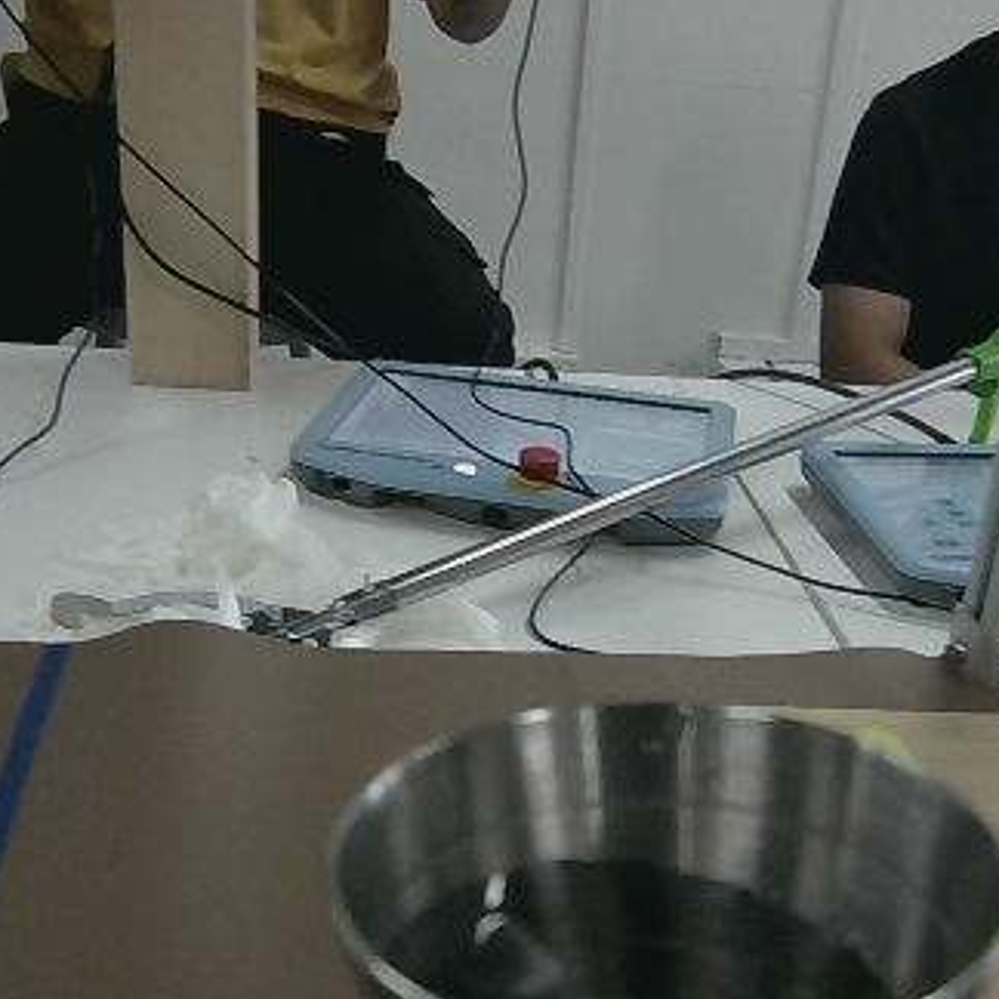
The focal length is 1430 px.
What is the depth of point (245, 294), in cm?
112.1
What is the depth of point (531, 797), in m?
0.20
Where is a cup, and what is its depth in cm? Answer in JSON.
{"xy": [673, 948], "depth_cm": 19.2}
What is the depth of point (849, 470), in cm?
102.3
